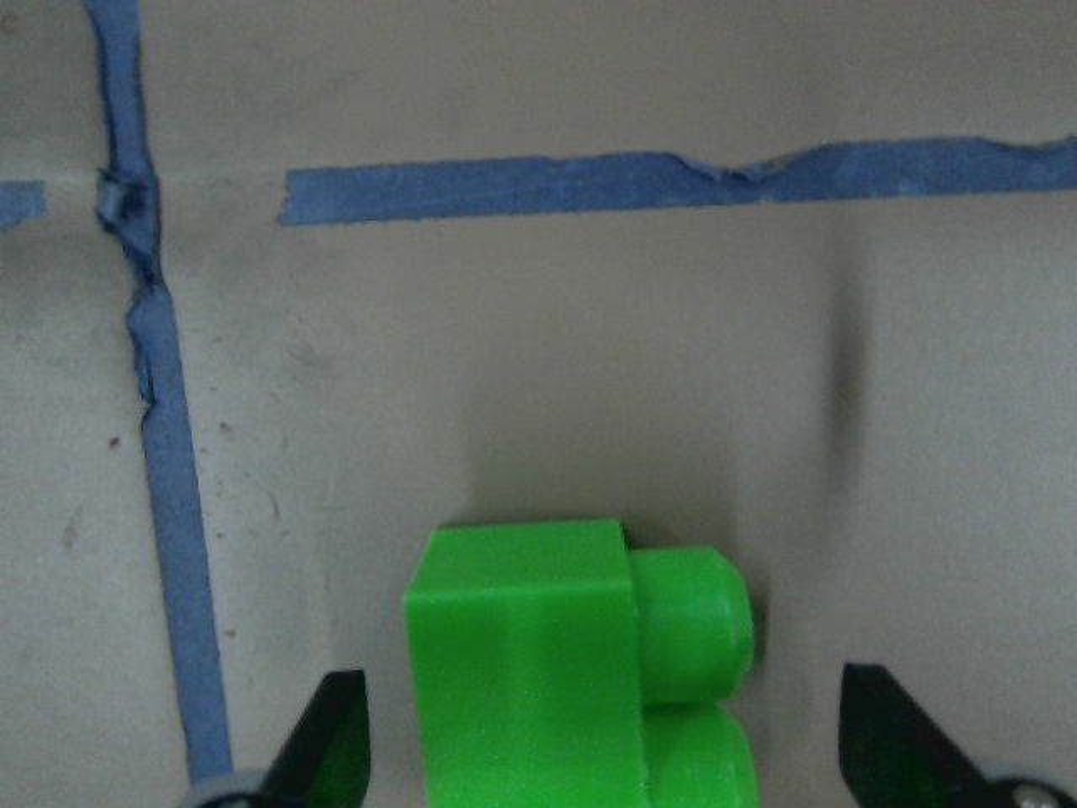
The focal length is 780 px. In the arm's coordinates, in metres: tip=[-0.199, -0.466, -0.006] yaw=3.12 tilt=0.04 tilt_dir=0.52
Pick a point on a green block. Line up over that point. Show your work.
Green block: pixel (551, 632)
Going straight down, the gripper lands at: (599, 685)
Offset right in the image ≈ -0.009 m
Offset up in the image ≈ 0.025 m
Image right, in the arm's axes = (cos(yaw), sin(yaw)) = (cos(3.12), sin(3.12)) = (-1.000, 0.022)
Image up, in the arm's axes = (-sin(yaw), cos(yaw)) = (-0.022, -1.000)
Move = offset right · image right + offset up · image up = -0.009 · (-1.000, 0.022) + 0.025 · (-0.022, -1.000) = (0.008, -0.025) m
Goal = tip + move = (-0.199, -0.466) + (0.008, -0.025) = (-0.191, -0.491) m
Distance to move = √(0.008² + (-0.025)²) = 0.026 m
Lined up to begin with (within 0.02 m)? 0.026 ≥ 0.02, so no
